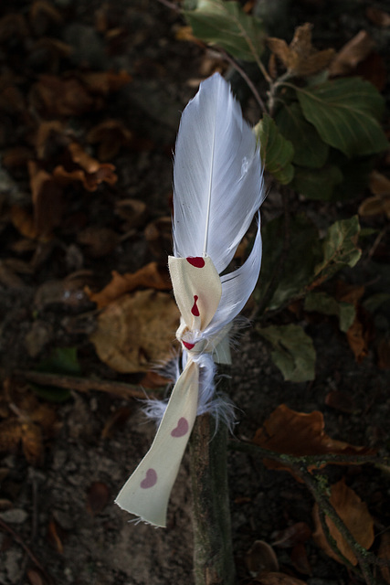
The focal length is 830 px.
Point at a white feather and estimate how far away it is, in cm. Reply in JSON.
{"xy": [214, 176], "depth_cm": 30.5}
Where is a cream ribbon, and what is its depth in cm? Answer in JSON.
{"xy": [184, 391], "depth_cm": 30.0}
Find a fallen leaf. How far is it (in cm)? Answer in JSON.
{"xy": [300, 436], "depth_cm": 34.1}
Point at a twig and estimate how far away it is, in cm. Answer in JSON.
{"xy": [84, 384], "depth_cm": 37.5}
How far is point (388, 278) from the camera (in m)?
0.401
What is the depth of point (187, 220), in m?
0.307
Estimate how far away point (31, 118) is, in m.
0.462
